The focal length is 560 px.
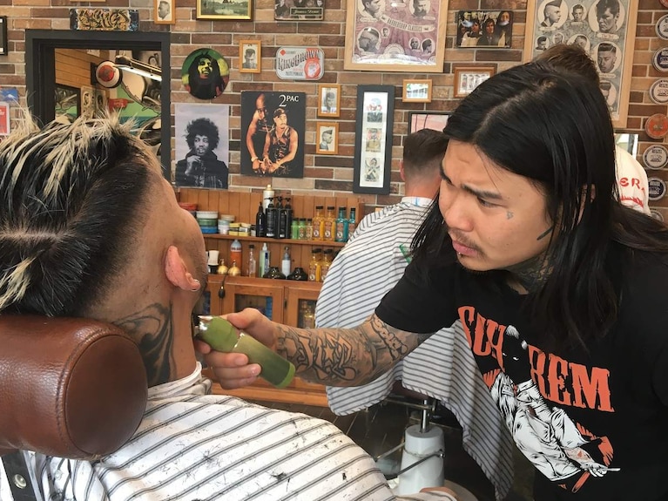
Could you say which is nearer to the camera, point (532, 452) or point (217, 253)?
point (532, 452)

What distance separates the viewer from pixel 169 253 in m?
0.90

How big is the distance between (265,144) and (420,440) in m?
2.24

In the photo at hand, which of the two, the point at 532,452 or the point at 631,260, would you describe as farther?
the point at 532,452

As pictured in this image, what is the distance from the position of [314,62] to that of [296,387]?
2.13 m

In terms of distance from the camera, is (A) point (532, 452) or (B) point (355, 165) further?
(B) point (355, 165)

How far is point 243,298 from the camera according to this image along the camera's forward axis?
12.2 ft

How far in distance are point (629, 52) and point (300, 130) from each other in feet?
6.87

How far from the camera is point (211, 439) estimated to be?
86 cm

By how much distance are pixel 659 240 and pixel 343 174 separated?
2875 millimetres

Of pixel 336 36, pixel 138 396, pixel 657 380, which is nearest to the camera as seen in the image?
pixel 138 396

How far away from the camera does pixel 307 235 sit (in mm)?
3773

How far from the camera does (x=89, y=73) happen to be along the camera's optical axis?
6199 mm

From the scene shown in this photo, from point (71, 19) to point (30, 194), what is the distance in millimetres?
3659

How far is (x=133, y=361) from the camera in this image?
717 millimetres

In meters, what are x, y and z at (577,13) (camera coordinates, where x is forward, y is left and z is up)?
(3.49, -1.50, 1.46)

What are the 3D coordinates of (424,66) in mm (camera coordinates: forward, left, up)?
(3623, -581, 1179)

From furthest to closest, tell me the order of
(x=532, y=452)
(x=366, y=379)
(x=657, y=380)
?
(x=366, y=379), (x=532, y=452), (x=657, y=380)

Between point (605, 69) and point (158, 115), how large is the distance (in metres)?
5.17

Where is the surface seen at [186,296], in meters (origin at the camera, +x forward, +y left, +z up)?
(0.97, 0.25, -0.08)

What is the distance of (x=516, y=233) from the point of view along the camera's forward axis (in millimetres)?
964

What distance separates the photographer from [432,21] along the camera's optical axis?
3.59 m

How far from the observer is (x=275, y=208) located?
376cm
